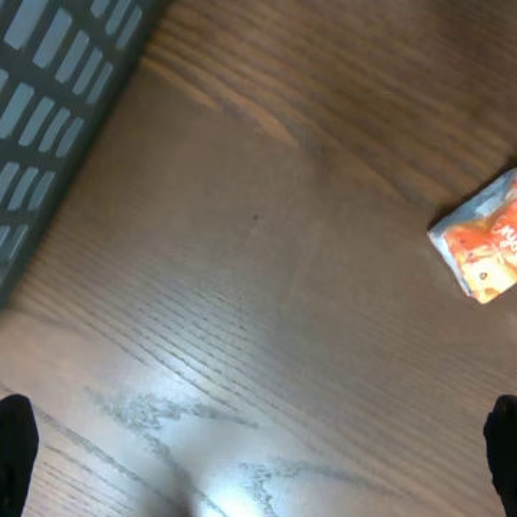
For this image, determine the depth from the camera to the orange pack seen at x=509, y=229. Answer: about 0.274 m
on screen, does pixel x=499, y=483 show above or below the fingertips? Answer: below
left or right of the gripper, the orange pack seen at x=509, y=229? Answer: right
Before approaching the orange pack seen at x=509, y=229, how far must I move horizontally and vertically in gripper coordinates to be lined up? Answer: right: 0.150 m, down: 0.032 m
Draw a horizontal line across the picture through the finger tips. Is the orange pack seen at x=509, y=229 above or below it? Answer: above
